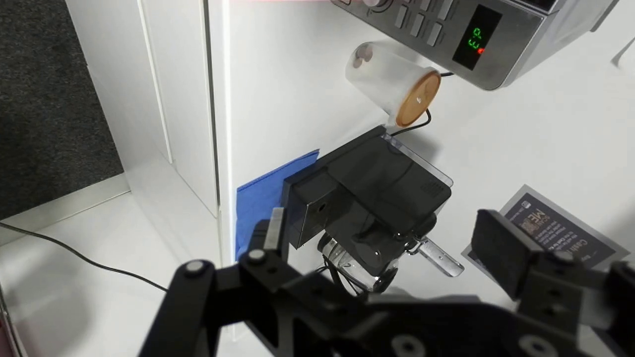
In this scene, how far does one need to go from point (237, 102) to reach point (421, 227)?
42.0 cm

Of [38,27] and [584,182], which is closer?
[584,182]

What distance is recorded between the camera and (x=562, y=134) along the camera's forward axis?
76.4 cm

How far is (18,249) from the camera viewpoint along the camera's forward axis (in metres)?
1.318

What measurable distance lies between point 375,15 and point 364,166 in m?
0.399

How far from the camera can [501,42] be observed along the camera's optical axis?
0.324 m

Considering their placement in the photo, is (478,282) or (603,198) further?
(478,282)

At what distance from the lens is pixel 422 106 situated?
0.595m

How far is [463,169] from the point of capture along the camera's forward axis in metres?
0.985

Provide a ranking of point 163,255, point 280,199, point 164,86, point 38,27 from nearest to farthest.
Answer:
point 164,86 → point 280,199 → point 38,27 → point 163,255

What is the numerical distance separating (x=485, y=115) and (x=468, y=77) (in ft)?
1.856

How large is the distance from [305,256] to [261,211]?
42.5 centimetres

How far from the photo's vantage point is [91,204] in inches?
57.96

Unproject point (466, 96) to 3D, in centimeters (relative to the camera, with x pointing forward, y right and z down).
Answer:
(88.8, 35.8, -20.3)

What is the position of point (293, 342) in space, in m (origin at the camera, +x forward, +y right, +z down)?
(0.098, -0.007, 0.044)

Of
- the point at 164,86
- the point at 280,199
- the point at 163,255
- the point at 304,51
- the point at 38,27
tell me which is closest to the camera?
the point at 304,51

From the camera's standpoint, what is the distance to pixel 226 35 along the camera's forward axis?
40.9 centimetres

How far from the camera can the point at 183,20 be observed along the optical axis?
461mm

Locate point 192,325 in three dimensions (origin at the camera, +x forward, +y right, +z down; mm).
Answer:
(86, -30, 34)

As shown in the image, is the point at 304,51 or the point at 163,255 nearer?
the point at 304,51

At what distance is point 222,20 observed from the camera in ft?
1.300

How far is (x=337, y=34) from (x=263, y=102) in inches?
6.03

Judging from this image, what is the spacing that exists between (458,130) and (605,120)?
1.021 ft
